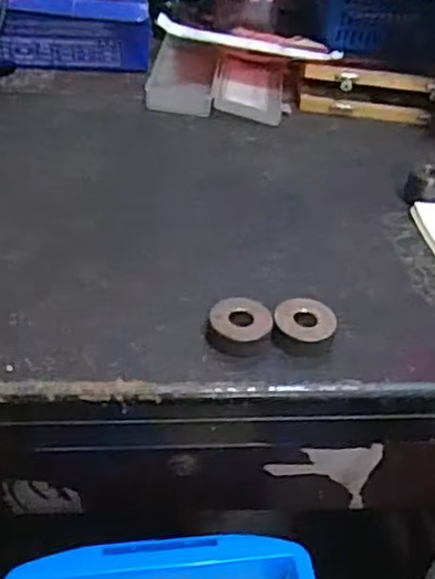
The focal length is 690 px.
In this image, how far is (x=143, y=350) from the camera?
0.434m

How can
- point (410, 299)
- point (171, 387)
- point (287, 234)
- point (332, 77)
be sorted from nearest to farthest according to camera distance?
1. point (171, 387)
2. point (410, 299)
3. point (287, 234)
4. point (332, 77)

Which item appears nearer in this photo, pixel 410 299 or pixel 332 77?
pixel 410 299

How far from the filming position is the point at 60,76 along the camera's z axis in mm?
714

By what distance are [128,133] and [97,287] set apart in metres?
0.219

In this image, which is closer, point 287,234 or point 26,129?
point 287,234

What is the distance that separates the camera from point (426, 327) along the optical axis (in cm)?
47.2

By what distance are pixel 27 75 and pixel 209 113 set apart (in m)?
0.189

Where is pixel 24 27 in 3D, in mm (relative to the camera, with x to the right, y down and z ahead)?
(-186, -253, 690)

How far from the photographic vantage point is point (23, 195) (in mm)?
559

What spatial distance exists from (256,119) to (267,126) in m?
0.014

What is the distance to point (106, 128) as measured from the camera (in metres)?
0.647

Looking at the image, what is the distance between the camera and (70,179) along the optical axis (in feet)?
1.917

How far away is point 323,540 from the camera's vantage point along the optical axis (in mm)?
817

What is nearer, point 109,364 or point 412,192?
point 109,364

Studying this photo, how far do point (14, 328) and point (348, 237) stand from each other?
26.6 cm

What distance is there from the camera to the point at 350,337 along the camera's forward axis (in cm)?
45.7

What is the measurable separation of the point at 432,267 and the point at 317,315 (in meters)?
0.129

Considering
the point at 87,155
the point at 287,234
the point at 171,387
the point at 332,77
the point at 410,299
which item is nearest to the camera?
the point at 171,387

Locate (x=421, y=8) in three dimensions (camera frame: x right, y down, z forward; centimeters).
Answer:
(23.3, -32.1, 80.1)

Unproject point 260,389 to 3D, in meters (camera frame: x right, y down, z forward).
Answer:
(0.026, 0.061, 0.416)

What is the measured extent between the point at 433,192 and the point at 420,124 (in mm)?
154

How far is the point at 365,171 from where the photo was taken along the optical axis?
0.629 metres
